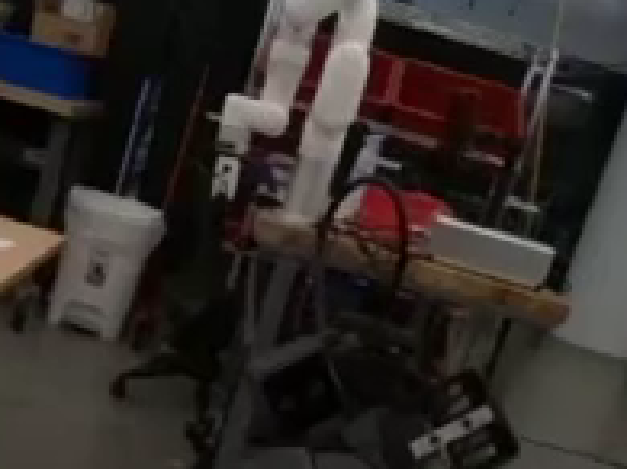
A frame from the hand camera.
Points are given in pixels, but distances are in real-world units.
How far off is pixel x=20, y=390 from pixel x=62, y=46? about 1.92 metres
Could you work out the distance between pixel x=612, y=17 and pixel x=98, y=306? about 3.22 metres
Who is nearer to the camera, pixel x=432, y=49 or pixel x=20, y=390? pixel x=20, y=390
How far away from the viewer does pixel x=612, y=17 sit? about 5.93 metres
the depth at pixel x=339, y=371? about 0.59 metres
